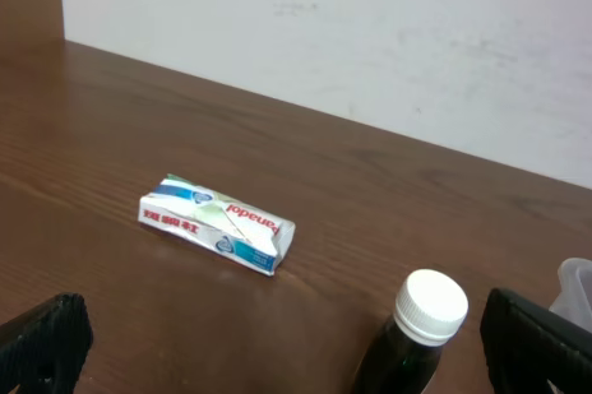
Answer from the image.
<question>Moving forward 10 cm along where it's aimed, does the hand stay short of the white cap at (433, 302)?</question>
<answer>no</answer>
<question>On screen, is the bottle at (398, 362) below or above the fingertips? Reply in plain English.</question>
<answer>In the image, the bottle at (398, 362) is below the fingertips.</answer>
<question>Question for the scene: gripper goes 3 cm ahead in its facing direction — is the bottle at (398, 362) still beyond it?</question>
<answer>yes</answer>
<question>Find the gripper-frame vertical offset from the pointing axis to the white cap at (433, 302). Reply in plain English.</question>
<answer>Move 6.3 cm down.</answer>
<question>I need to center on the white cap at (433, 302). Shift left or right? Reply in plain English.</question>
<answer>For the white cap at (433, 302), it's right.</answer>
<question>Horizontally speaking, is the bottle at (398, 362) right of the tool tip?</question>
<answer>yes</answer>
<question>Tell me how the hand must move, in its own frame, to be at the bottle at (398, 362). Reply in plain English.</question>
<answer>Shift 5.8 cm right, 9.5 cm down and 6.2 cm forward.</answer>
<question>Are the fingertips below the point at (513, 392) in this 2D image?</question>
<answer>No.</answer>
